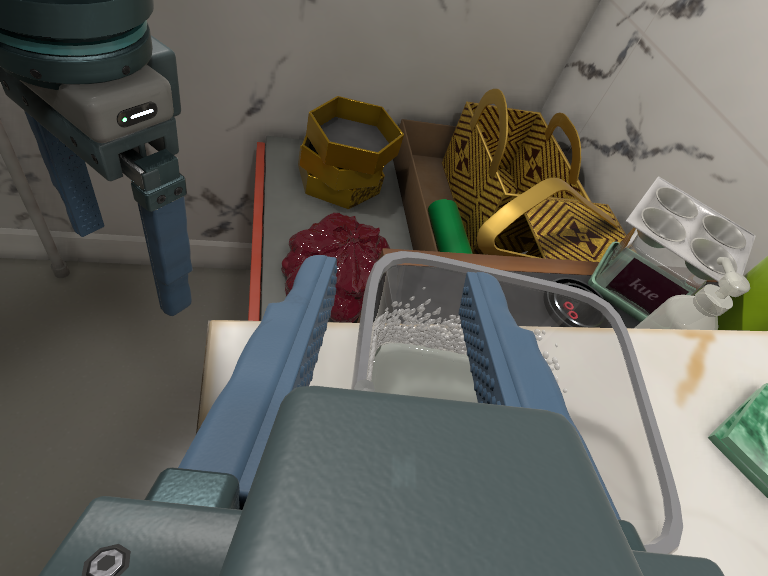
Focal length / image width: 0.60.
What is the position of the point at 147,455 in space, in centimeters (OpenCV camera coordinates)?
(-47.0, 33.3, 94.0)

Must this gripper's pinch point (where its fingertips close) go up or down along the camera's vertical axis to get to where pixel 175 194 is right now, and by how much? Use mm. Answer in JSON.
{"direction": "up", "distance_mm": 45}

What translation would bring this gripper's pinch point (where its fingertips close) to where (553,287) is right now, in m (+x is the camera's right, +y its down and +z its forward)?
(0.080, 0.001, 0.070)

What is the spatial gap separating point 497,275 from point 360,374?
0.304 feet

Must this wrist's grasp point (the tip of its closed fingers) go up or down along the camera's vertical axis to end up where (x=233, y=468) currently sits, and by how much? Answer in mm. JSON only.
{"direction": "down", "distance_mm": 31}

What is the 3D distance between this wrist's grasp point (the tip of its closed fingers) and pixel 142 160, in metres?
0.137

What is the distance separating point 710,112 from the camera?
2.046 feet

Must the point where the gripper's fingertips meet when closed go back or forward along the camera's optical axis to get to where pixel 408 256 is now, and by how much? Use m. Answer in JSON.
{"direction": "forward", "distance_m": 0.059}

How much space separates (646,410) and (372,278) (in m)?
0.132

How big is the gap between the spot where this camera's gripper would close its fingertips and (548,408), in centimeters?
7.9

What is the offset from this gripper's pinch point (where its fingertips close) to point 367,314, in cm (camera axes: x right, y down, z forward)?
(-1.2, 1.2, 3.2)

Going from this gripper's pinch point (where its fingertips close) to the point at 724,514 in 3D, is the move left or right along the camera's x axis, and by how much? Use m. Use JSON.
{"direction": "right", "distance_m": 0.179}

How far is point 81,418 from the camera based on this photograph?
0.953 metres

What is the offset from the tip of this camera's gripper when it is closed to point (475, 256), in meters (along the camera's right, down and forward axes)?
(0.094, -0.033, 0.344)

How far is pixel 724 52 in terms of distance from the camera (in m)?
0.608

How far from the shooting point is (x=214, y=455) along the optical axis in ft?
0.263

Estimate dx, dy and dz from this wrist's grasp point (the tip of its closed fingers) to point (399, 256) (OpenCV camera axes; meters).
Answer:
(0.002, -0.014, 0.057)

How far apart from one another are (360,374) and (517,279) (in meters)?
0.100

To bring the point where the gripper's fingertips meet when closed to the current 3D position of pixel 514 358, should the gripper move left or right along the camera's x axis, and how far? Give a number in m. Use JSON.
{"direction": "right", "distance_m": 0.027}

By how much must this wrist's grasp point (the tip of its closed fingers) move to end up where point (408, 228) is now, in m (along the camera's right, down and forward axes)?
(0.040, -0.110, 0.715)
